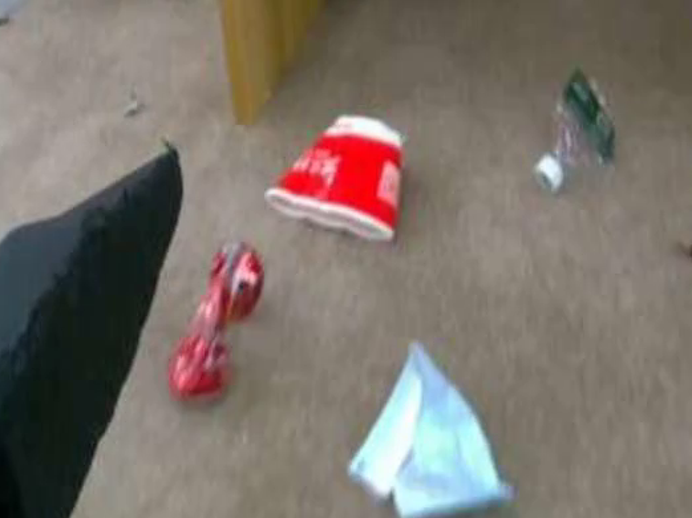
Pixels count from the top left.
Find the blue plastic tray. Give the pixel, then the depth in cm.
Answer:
I don't see the blue plastic tray anywhere in the frame.
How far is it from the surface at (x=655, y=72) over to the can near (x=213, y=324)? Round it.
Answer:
My estimate is 67 centimeters.
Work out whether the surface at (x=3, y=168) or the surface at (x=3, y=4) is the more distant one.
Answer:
The surface at (x=3, y=4) lies farther out.
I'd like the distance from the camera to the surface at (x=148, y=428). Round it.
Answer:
Estimated at 57 centimeters.
